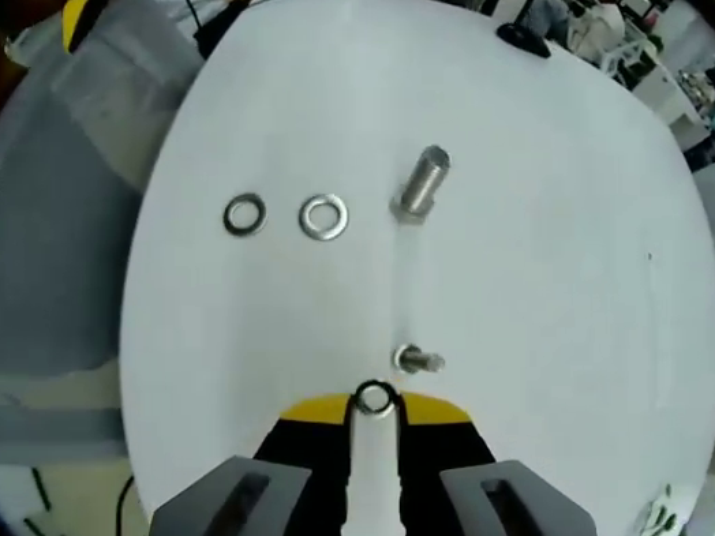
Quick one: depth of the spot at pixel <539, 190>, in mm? 237 mm
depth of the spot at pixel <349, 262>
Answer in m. 0.201 m
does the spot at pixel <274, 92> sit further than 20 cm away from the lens yes
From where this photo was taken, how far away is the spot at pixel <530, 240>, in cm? 22.1 cm
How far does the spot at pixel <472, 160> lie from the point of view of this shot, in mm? 235 mm
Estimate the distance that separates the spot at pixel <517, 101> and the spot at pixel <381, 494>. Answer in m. 0.422 m
